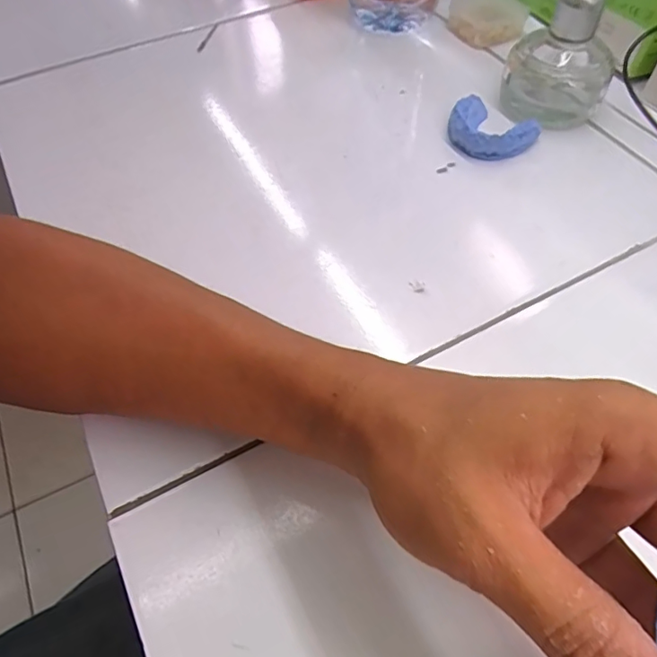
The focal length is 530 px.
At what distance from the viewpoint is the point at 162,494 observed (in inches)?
9.64

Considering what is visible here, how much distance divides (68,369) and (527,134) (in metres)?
0.33

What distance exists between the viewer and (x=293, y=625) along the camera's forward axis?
21.9 cm

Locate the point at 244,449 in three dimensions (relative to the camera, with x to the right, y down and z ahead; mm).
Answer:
(-41, 59, 257)

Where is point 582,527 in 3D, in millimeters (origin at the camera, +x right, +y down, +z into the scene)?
(89, 69, 183)

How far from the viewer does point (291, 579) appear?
228 mm

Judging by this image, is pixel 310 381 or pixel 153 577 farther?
pixel 153 577

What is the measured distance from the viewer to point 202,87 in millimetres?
674

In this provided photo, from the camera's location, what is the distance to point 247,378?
210 millimetres

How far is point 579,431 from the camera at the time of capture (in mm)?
153

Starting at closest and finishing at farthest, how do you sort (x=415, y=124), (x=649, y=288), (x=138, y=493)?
(x=138, y=493)
(x=649, y=288)
(x=415, y=124)

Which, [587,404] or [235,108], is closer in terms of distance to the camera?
[587,404]

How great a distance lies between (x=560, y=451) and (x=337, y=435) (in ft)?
0.25

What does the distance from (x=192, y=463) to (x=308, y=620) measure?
0.09 meters

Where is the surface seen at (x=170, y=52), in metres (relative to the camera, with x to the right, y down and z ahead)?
(-0.163, -0.284, 0.541)

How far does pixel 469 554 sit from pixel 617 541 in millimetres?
71

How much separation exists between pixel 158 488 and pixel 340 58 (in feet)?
1.52

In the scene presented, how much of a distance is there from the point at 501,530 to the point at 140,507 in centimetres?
16.7

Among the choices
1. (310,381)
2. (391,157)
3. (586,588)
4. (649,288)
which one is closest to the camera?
(586,588)

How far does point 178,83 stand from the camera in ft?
2.00

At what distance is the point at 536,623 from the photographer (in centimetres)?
14.1

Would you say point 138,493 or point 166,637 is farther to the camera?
point 138,493

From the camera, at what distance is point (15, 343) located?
22.2 cm
